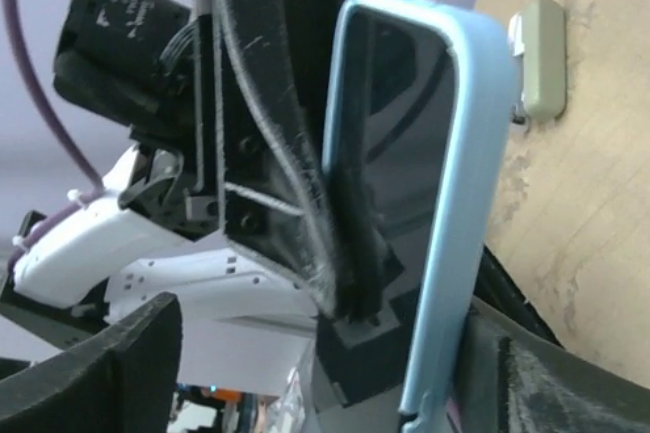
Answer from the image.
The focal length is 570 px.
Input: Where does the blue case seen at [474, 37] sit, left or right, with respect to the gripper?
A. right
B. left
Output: A
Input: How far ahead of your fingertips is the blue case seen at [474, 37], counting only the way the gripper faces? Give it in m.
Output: 0.011 m.
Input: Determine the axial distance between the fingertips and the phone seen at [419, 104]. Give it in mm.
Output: 18 mm.
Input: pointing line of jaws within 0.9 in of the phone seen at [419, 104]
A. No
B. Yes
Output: A
